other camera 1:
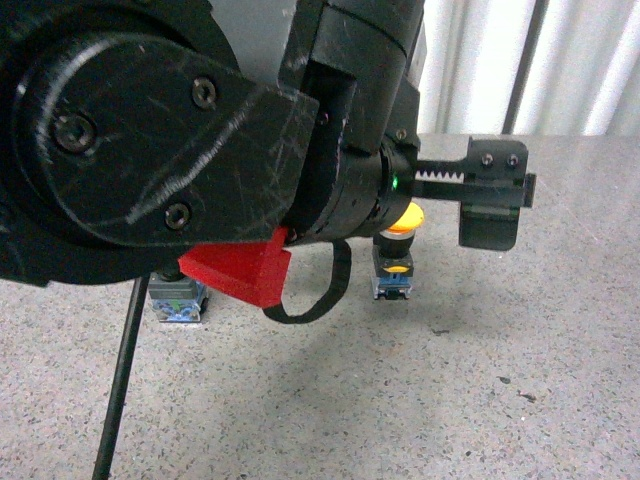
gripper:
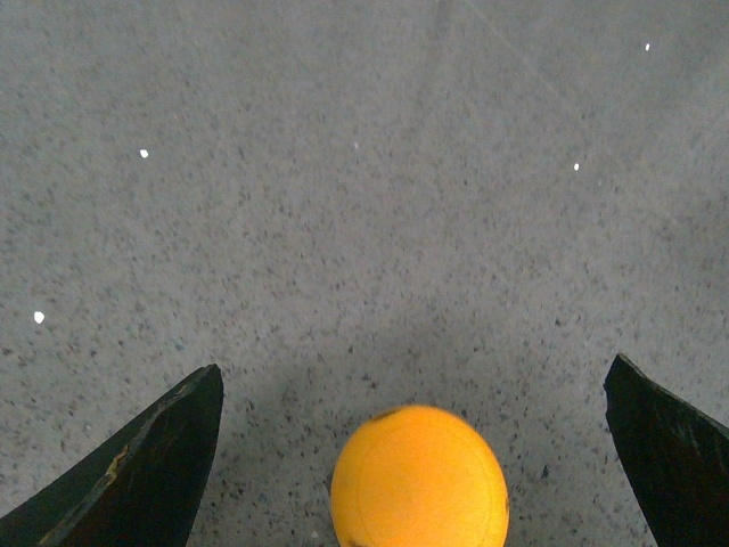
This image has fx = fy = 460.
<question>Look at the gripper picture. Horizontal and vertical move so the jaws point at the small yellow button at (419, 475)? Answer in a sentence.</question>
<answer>The in-plane displacement between the gripper axis and the small yellow button at (419, 475) amounts to 0.1 inches right and 0.4 inches down.</answer>
